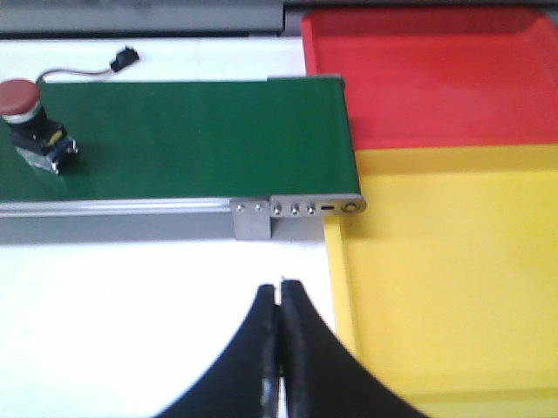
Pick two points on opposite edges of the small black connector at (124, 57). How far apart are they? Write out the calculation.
True size ~ 3.6 cm
Opposite edges: (111, 66), (135, 51)
Size in the image = sqrt((135 - 111)**2 + (66 - 51)**2) = 28 px
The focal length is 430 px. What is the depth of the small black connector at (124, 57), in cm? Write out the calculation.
Depth = focal length * true size / size in the image = 430 * 3.6 / 28 = 55.3 cm
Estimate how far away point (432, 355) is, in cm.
34.4
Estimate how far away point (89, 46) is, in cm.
57.6
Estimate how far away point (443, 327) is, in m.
0.356
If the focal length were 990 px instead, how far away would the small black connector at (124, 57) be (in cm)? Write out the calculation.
Depth = focal length * true size / size in the image = 990 * 3.6 / 28 = 127.3 cm
